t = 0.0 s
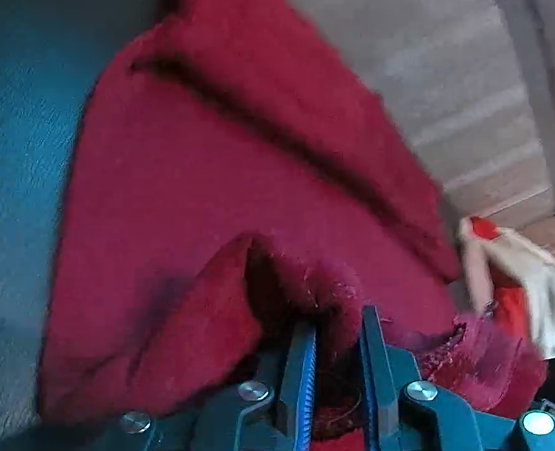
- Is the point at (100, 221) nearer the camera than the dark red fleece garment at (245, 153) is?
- Yes.
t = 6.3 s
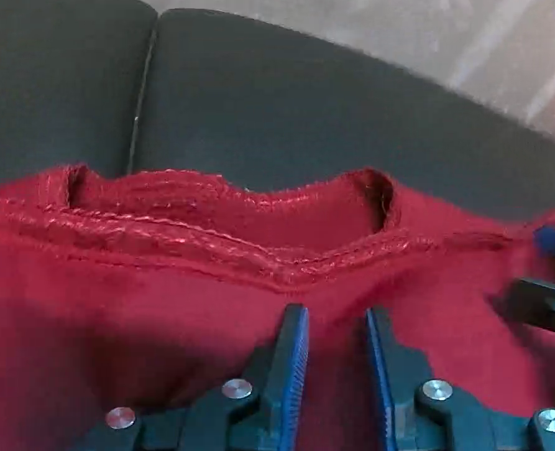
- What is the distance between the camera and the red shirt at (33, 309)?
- 102 mm.
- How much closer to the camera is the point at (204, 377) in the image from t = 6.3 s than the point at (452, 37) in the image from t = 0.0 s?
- 393 mm.
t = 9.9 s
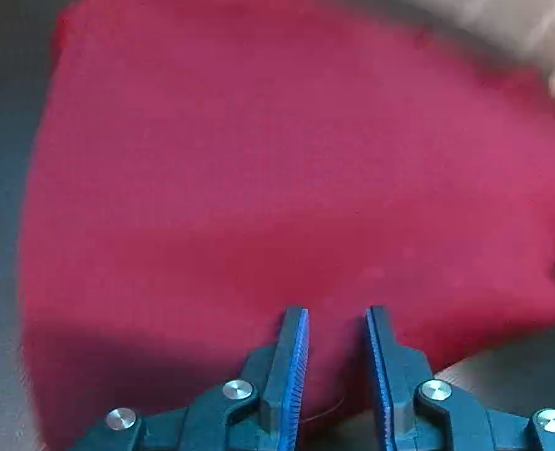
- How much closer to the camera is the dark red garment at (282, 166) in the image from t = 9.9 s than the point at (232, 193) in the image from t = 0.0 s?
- 43 mm.
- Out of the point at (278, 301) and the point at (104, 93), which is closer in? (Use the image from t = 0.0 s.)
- The point at (278, 301).
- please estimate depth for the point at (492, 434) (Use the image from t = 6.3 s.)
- 57 mm.
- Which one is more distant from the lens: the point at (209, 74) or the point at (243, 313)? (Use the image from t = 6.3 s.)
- The point at (209, 74).
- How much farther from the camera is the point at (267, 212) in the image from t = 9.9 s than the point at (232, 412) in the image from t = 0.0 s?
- 74 mm.
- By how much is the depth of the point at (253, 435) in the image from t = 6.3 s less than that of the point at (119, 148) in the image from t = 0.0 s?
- 90 mm.
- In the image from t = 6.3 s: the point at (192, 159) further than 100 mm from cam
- Yes.
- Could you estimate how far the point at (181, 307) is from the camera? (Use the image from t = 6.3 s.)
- 115 mm.
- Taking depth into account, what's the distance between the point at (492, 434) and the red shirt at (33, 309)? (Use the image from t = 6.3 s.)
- 127 mm.
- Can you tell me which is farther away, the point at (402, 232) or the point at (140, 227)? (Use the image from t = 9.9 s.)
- The point at (402, 232).
